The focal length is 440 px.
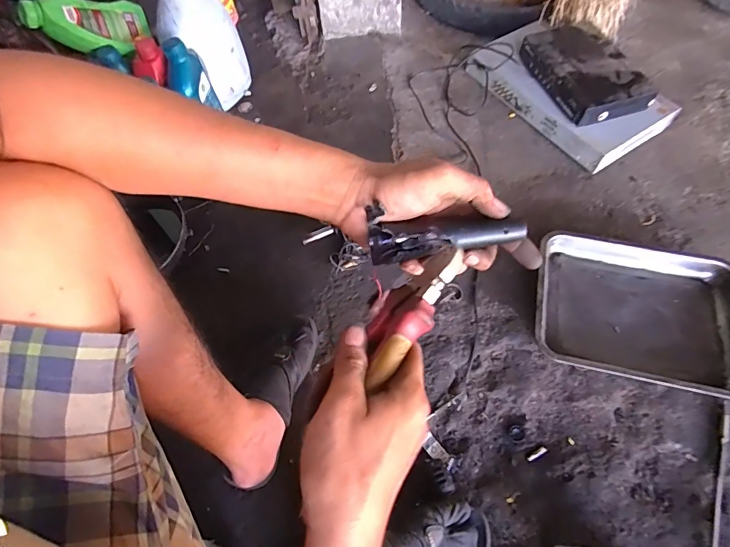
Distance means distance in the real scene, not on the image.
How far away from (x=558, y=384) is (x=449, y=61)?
2.742 feet

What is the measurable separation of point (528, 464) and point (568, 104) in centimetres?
73.1

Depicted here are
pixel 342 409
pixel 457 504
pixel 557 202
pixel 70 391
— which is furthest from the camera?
pixel 557 202

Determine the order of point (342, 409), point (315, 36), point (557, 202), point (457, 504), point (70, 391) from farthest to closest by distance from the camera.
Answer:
point (315, 36), point (557, 202), point (457, 504), point (70, 391), point (342, 409)

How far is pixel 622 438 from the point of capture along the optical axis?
70.4 centimetres

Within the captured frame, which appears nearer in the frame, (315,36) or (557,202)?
(557,202)

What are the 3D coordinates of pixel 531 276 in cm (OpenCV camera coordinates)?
(32.2, 0.5, 84.6)

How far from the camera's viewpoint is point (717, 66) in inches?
43.71

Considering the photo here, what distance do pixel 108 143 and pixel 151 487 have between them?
0.270m

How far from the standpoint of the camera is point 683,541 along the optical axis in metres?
0.626

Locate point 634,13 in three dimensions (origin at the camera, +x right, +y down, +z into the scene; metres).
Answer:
(0.750, -0.725, 1.219)

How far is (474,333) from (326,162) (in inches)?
21.15

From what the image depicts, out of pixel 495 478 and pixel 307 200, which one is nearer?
pixel 307 200

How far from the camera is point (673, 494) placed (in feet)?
2.166

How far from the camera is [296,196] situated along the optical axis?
36.0 cm

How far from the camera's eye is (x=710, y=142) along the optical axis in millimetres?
987

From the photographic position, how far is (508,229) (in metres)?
0.358

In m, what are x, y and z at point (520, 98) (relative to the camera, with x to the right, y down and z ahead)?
(0.367, -0.413, 1.029)

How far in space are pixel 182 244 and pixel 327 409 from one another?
74.6 centimetres

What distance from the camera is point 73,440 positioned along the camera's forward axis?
1.000 feet

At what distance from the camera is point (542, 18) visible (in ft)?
3.573

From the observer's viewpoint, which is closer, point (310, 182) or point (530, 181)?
point (310, 182)
